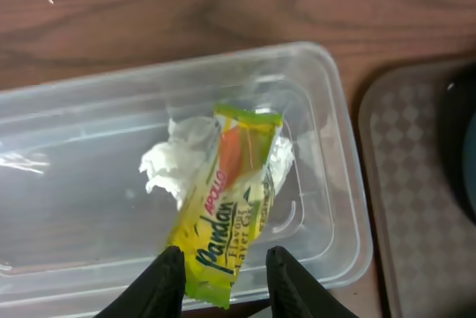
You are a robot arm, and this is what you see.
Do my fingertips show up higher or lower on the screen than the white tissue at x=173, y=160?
The fingertips are lower in the shot.

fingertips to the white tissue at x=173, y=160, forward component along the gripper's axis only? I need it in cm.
Around 14.0 cm forward.

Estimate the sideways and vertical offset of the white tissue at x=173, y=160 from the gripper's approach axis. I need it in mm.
The gripper should go 41 mm to the left and 32 mm down.

